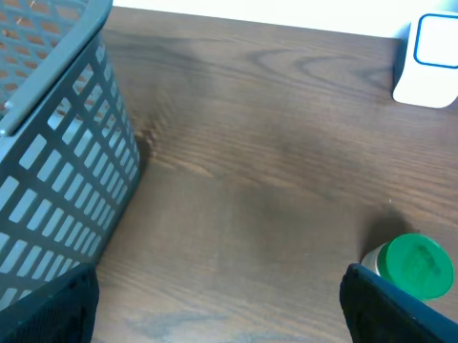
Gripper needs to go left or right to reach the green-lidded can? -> right
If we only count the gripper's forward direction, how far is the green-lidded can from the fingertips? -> 0.175m
